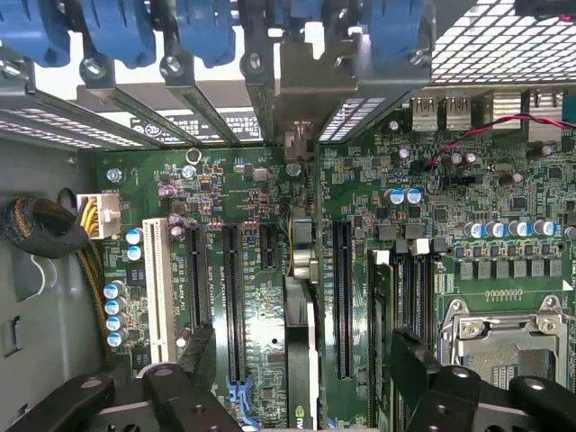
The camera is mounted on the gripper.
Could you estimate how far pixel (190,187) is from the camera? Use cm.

19.8

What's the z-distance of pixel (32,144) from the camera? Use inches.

6.1

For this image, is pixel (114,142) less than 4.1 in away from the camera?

No.

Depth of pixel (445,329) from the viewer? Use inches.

8.0

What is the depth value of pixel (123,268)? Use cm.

19.9

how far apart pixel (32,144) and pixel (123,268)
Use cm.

7.8

